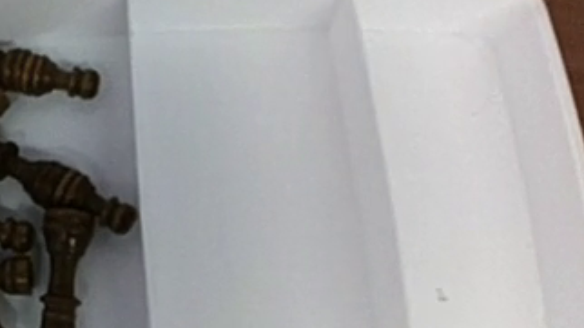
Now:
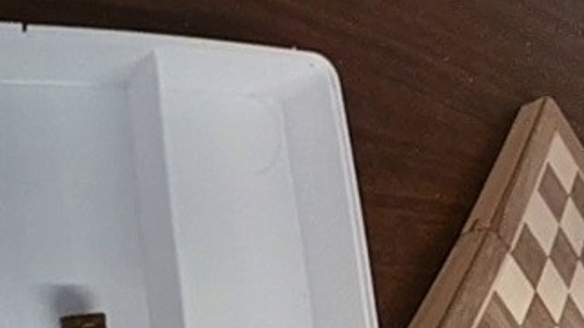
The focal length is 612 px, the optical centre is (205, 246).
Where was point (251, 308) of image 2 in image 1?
[473, 259]
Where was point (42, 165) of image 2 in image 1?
[244, 111]
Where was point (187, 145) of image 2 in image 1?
[395, 87]
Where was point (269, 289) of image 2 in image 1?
[491, 237]
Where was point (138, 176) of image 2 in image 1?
[346, 119]
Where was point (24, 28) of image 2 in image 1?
out of view
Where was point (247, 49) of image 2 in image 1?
out of view
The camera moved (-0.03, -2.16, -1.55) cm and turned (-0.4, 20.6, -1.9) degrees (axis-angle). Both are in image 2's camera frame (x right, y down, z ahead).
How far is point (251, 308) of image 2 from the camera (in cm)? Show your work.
In image 1: (473, 259)
Lens distortion: too large to triangulate
Depth ≈ 26.2 cm
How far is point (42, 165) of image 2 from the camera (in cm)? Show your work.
In image 1: (244, 111)
Lens distortion: small
With the camera's turn undone = (244, 111) rotated by (0.4, -20.6, 1.9) degrees = (23, 98)
Parallax in y = 98 - 165 = -67 px
Pixels from centre = 98 - 246 = -148 px
Depth = (focal length * move down - pixels from centre * move ahead) / parallax = (612 * (-2.16) - (-148) * (-1.55)) / (-67) = (-1321.92 - 229.4) / (-67) = -1551.32 / (-67) = 23.2 cm
